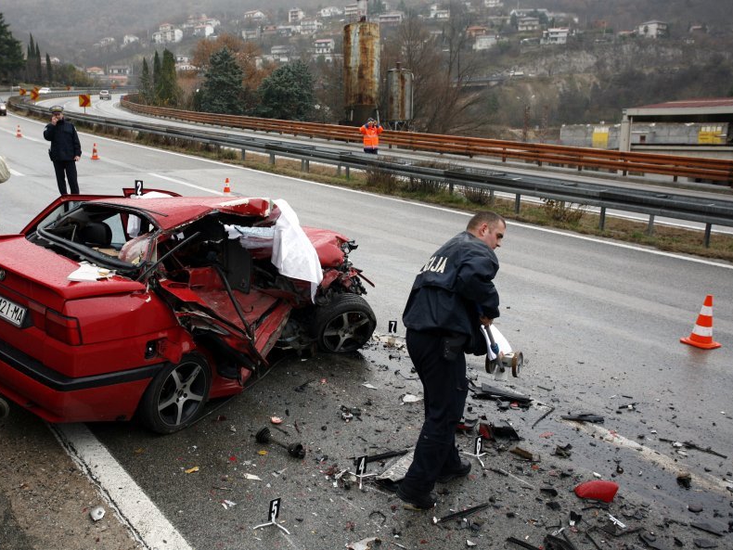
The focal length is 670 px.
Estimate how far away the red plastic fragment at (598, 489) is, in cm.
381.8
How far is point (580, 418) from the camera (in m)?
4.844
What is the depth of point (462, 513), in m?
3.681
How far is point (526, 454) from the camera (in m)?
4.289
